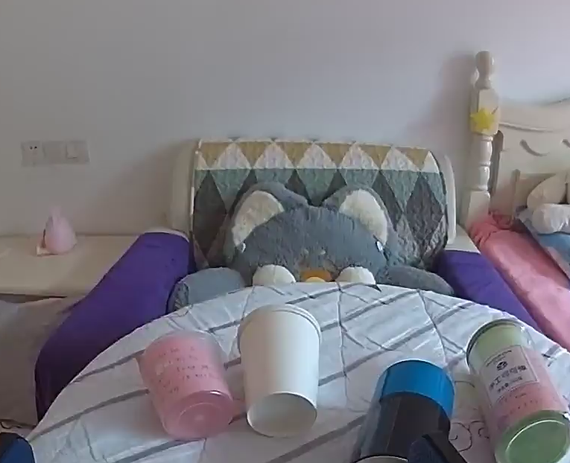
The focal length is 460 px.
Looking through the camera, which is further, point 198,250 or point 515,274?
point 198,250

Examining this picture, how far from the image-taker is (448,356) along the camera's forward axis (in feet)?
1.433

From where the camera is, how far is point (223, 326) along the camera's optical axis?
1.562ft

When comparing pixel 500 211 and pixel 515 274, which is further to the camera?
pixel 500 211

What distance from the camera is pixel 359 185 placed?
1146mm

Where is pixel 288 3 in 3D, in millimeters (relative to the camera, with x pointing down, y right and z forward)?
(-646, 30, 1185)

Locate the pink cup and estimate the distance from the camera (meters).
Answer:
(188, 385), 0.308 meters

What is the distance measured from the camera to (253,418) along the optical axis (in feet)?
1.043

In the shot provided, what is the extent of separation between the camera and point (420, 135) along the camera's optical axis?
1.286 metres

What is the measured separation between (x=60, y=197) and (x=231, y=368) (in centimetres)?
122.2

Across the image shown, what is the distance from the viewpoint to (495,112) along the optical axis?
3.877 ft

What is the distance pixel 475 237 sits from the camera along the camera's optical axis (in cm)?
124.1

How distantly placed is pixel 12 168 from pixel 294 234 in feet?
3.345

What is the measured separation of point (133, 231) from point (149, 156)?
0.833 ft

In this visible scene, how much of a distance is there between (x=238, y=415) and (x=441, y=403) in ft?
0.532

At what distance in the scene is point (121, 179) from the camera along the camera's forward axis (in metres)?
1.367

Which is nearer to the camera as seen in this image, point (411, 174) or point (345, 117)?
point (411, 174)

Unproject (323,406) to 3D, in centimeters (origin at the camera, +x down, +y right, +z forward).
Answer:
(14.4, 3.5, 36.4)
